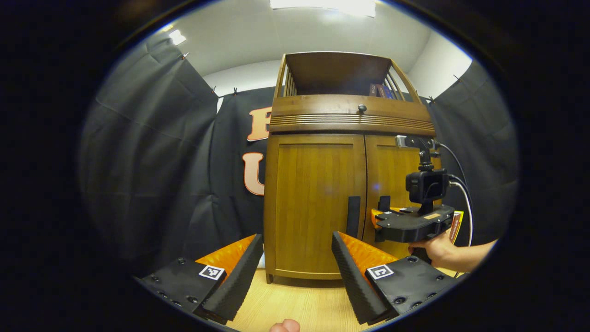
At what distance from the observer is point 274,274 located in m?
0.399

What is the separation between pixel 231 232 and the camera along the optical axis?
3.275ft

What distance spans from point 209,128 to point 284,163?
38.68 inches

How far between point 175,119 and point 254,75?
1.704 m

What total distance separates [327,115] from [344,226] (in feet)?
1.236

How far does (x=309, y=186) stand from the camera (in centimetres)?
40.6

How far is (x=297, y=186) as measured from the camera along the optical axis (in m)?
0.411

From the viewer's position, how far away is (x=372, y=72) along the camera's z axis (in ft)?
1.970

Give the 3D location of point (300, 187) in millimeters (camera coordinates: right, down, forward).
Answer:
(18, 61, 409)

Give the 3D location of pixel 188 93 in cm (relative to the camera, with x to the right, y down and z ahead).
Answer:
(-76.8, -61.9, 72.7)

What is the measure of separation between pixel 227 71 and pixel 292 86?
229.6 centimetres

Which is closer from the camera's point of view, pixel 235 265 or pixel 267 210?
pixel 235 265

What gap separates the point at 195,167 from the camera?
87.9 centimetres

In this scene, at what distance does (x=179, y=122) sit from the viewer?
718 mm

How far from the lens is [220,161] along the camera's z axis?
1.060m

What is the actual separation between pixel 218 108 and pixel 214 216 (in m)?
1.090

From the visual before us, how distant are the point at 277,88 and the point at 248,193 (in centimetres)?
81.7

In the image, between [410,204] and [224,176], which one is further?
[224,176]

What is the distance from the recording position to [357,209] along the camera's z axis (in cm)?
33.6

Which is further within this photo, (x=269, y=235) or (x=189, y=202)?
(x=189, y=202)

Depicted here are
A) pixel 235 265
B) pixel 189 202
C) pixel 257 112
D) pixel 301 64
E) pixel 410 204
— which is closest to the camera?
pixel 235 265

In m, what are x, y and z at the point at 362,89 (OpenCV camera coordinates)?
(0.454, -0.599, 0.773)

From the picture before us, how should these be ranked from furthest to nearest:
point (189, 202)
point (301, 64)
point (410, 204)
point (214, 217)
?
point (214, 217), point (189, 202), point (301, 64), point (410, 204)
